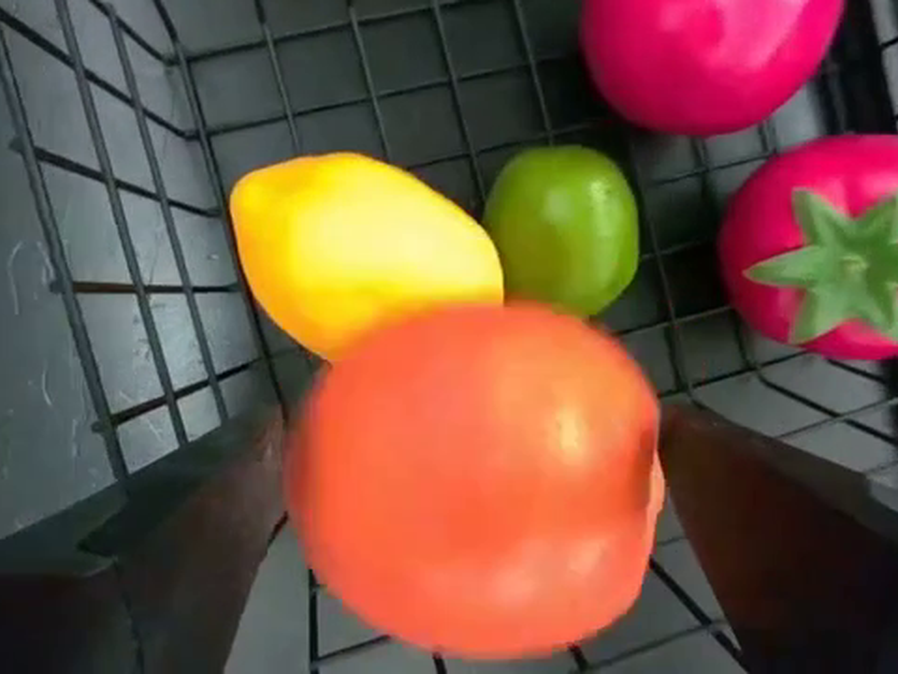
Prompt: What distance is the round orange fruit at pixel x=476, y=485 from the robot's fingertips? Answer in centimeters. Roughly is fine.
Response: 1 centimeter

